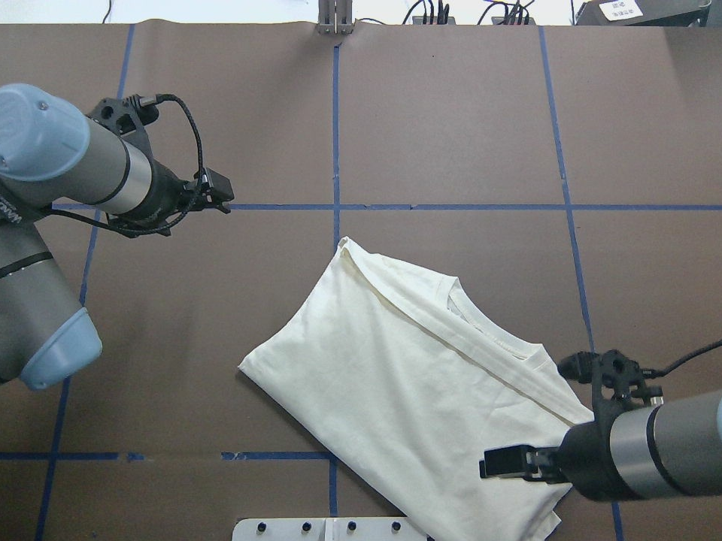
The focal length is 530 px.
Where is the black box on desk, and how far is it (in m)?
(590, 13), 1.121 m
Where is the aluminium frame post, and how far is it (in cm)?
(335, 16), 99.0 cm
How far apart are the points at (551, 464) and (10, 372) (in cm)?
51.3
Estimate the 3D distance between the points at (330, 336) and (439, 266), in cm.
21.7
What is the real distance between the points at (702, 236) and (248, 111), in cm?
82.2
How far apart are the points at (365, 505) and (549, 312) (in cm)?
40.7
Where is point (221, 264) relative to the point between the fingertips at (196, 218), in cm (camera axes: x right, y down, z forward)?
0.3, 6.2, 13.1
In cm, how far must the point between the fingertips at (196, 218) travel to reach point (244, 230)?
16.4
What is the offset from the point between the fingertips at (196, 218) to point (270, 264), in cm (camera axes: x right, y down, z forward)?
8.2, 6.3, 13.2
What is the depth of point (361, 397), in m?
0.775
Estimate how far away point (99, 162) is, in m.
0.470
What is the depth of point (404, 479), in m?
0.726
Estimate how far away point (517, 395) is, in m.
0.778
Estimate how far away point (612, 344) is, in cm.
81.8
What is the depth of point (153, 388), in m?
0.790
